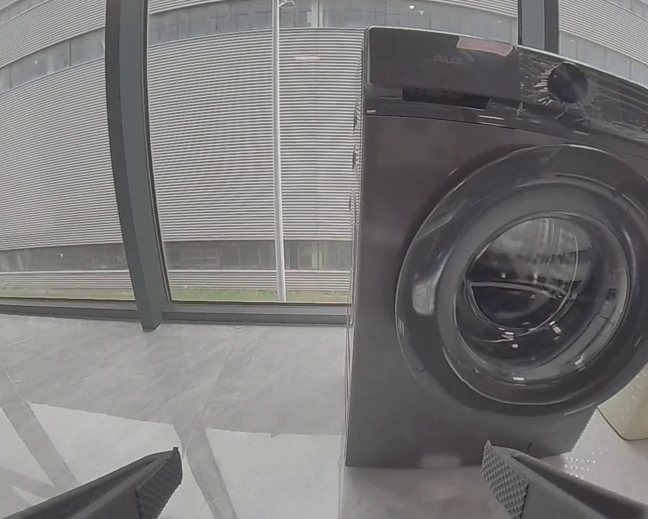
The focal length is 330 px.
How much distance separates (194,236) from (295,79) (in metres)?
0.72

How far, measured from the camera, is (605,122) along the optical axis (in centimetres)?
37.7

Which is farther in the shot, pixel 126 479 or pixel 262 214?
pixel 262 214

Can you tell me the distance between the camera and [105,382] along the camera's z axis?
0.91 metres

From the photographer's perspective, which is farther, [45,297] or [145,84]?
[45,297]

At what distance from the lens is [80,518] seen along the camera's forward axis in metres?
0.05

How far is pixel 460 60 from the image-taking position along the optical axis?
378 mm

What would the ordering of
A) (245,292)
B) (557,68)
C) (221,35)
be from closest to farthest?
(557,68) < (221,35) < (245,292)

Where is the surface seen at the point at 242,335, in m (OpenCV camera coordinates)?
(-0.316, 0.292, 1.217)

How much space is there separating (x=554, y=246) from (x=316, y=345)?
868mm

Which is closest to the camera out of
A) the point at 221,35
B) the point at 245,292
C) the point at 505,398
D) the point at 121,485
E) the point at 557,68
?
the point at 121,485

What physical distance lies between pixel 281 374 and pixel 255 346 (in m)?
0.20

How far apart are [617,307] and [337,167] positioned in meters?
0.95

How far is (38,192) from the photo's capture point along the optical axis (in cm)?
119.5

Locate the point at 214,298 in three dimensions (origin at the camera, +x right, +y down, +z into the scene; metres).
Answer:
(-0.478, 0.166, 1.372)

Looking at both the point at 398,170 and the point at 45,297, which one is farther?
the point at 45,297

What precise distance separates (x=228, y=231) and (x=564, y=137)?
1.14 m

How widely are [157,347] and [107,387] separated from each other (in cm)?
26.0

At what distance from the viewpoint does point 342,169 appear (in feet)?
3.87

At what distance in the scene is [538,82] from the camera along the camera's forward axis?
0.38m

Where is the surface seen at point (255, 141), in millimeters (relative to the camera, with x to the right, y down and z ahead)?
(-250, -436, 1152)

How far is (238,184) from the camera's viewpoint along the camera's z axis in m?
1.21

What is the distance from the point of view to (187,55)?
104.7cm
